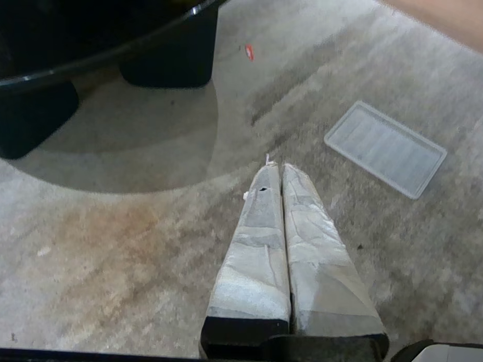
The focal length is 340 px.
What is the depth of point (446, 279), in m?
0.710
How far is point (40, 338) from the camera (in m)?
0.647
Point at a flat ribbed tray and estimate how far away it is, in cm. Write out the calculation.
Pixel: (384, 148)
Endpoints: (340, 118), (432, 177)
Apparent size = sqrt((432 - 340)^2 + (177 - 118)^2) = 109 px
Real size: about 27.6 cm
Distance = focal length * real size / apparent size = 340 * 27.6 / 109 = 86.1 cm
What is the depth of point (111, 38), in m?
0.402
